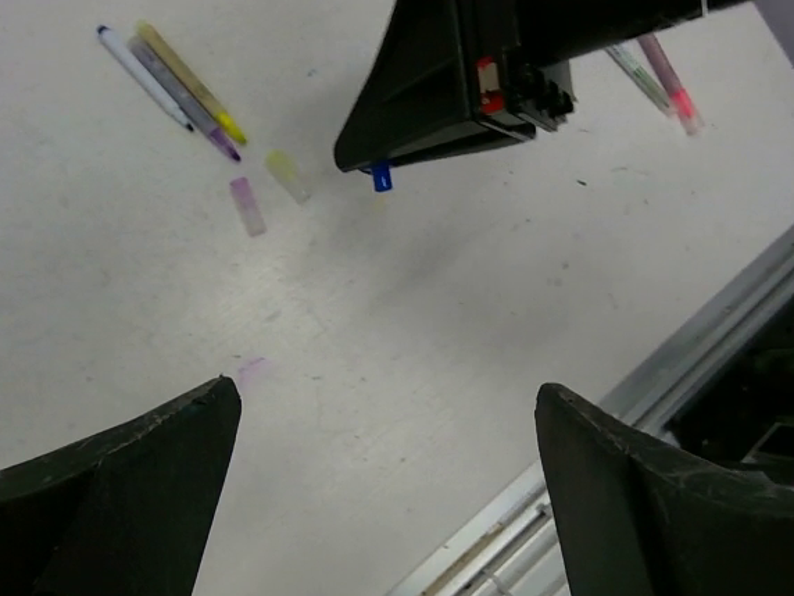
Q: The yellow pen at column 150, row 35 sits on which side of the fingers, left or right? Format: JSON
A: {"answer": "left"}
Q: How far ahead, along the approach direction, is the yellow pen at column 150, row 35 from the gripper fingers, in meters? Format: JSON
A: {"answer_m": 0.309}
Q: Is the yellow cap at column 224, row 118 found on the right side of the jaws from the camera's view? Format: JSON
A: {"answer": false}
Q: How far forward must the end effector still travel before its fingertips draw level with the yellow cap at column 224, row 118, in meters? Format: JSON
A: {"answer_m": 0.273}
